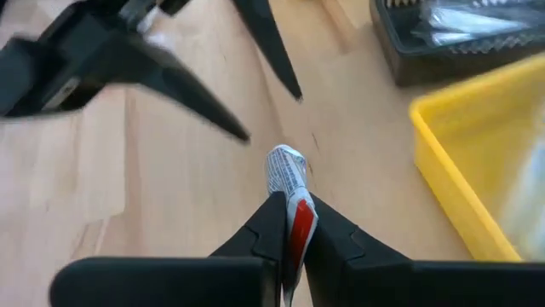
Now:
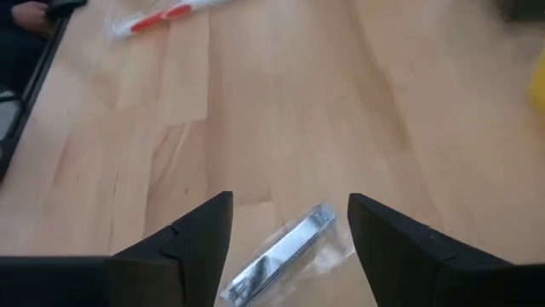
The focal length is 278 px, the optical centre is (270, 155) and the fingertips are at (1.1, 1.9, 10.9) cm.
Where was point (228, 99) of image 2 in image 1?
[146, 188]
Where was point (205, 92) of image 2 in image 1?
[123, 181]
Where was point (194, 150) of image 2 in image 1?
[113, 251]
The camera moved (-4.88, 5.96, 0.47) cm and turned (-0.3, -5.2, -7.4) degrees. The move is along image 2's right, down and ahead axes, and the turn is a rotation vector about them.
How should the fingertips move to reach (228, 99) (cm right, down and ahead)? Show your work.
In image 1: (146, 188)
Lens distortion: small
Corrected for the turn = (146, 188) rotated by (0.3, 5.2, 7.4) degrees = (172, 171)
Disparity in y = 171 - 99 = 72 px
Pixels from centre = 171 - 155 = 16 px
Depth = (focal length × move down - pixels from centre × move ahead) / disparity = (278 × 5.96 - 16 × 0.47) / 72 = (1656.88 - 7.52) / 72 = 1649.36 / 72 = 22.9 cm
Right of the camera = (x - centre x) × depth / focal length = (228 - 270) × 22.9 / 278 = -3.5 cm
Down from the camera = (y - centre y) × depth / focal length = (99 - 155) × 22.9 / 278 = -4.6 cm
From the fingertips = (right, down, depth) - fingertips = (-3.5, -4.6, 22.9) - (1.1, 1.9, 10.9) = (-4.6, -6.5, 12.0) cm
Between the fingers? no
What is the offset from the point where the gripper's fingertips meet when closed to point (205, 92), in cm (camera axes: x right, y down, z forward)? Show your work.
In image 1: (123, 181)
Lens distortion: small
Corrected for the turn = (123, 181) rotated by (0.3, 5.2, 7.4) degrees = (152, 162)
Disparity in y = 162 - 92 = 70 px
Pixels from centre = 162 - 155 = 7 px
Depth = (focal length × move down - pixels from centre × move ahead) / disparity = (278 × 5.96 - 7 × 0.47) / 70 = (1656.88 - 3.29) / 70 = 1653.59 / 70 = 23.6 cm
Right of the camera = (x - centre x) × depth / focal length = (205 - 270) × 23.6 / 278 = -5.5 cm
Down from the camera = (y - centre y) × depth / focal length = (92 - 155) × 23.6 / 278 = -5.3 cm
From the fingertips = (right, down, depth) - fingertips = (-5.5, -5.3, 23.6) - (1.1, 1.9, 10.9) = (-6.6, -7.2, 12.7) cm
Between the fingers? no
